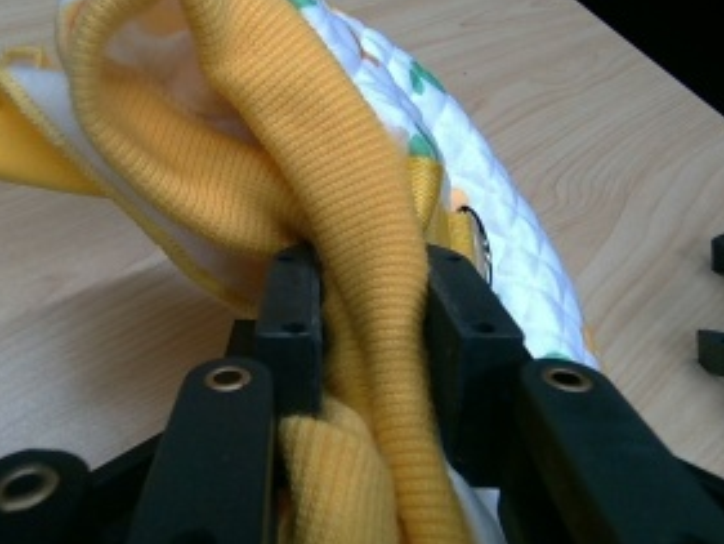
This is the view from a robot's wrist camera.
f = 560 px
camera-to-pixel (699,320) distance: 30 cm
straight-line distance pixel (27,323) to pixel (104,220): 5 cm
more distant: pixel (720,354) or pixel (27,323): Pixel (720,354)
